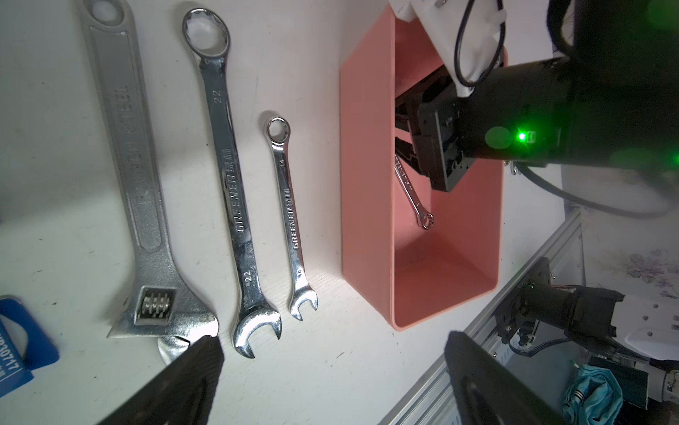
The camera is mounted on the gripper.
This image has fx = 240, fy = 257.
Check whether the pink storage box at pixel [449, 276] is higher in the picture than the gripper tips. Yes.
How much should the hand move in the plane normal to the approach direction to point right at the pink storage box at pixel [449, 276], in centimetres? Right by 12.7 cm; down by 9.5 cm.
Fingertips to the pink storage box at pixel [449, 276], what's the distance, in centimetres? 21.4 cm.
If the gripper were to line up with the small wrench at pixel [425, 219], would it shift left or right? Right.
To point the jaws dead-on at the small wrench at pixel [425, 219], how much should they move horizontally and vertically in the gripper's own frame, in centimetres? Right by 11.4 cm; down by 5.8 cm.
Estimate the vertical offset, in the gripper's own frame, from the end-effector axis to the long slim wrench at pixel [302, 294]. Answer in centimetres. Down by 8.3 cm.
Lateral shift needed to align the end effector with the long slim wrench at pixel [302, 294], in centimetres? Left by 3.2 cm.
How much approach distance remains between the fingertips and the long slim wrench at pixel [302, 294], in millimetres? 107 mm.
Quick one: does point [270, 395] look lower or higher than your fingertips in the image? Lower.
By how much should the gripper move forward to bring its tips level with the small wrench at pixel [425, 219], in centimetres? 20.2 cm.
